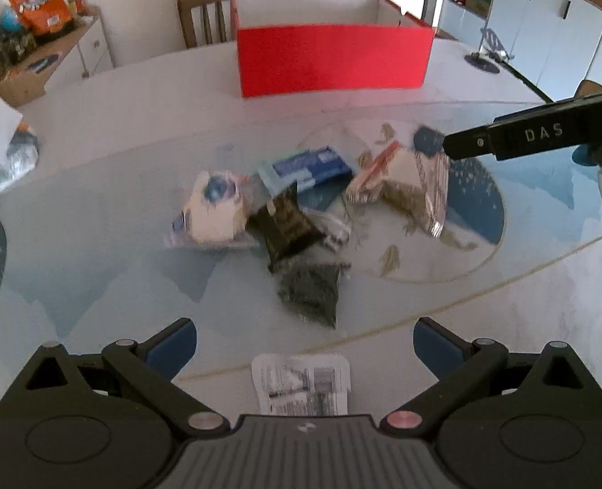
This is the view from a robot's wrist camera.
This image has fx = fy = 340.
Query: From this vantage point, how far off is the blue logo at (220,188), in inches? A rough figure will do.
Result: 11 inches
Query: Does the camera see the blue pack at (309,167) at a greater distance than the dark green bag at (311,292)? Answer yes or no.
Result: yes
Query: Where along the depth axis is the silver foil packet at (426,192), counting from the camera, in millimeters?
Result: 299 millimeters
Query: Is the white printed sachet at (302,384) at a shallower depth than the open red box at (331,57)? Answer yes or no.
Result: yes
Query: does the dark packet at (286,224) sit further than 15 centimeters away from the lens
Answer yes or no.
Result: yes
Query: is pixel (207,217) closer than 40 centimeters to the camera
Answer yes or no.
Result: yes
